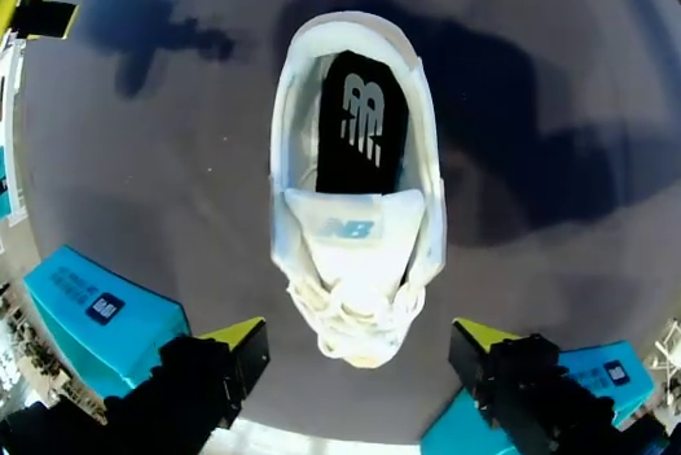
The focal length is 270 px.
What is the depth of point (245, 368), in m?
0.077
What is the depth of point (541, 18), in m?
0.154
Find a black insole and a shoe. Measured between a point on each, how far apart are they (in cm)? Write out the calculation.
Black insole: pixel (364, 109), depth ≈ 16.4 cm
Shoe: pixel (357, 206), depth ≈ 12.6 cm
Offset across the image ≈ 6.4 cm
Depth offset = 16.4 - 12.6 = 3.8 cm
Distance = sqrt(offset across the image^2 + depth offset^2) = sqrt(6.4^2 + 3.8^2) = 7.4 cm
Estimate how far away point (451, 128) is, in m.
0.204
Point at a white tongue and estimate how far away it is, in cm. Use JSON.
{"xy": [360, 237], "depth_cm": 13.2}
